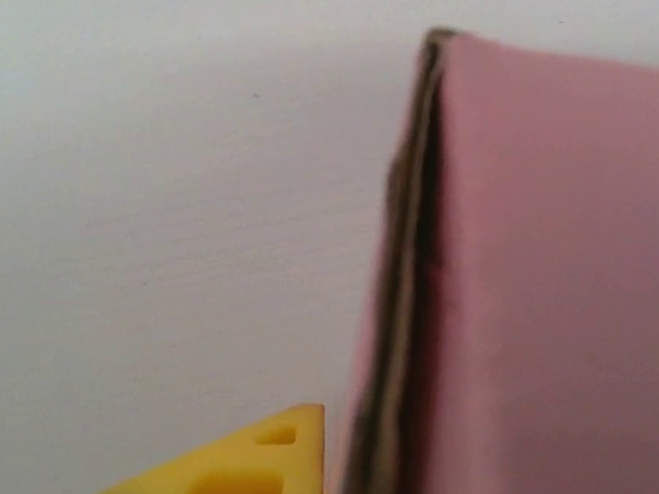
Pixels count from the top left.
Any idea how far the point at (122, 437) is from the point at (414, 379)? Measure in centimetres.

6.0 cm

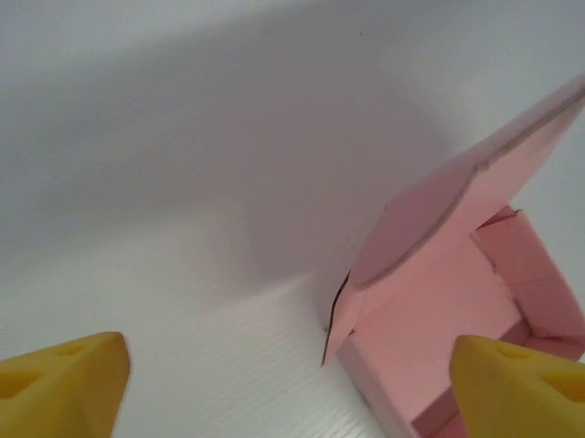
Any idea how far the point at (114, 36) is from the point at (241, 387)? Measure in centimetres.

23.7 cm

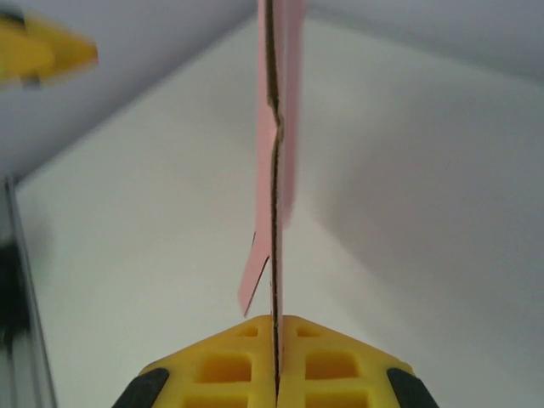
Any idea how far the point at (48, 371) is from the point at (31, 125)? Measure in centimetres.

50.9 cm

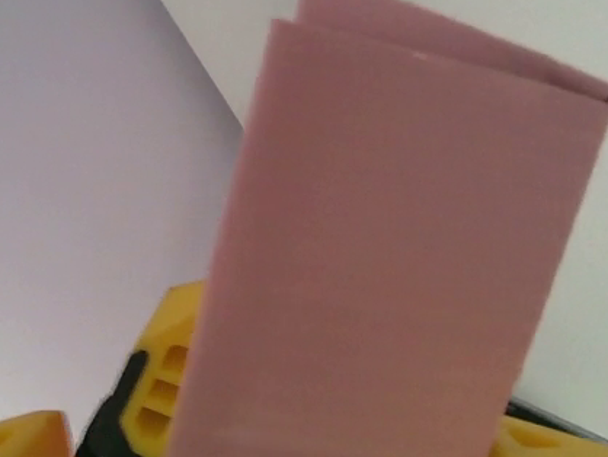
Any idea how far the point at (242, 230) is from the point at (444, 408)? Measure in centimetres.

3.4 cm

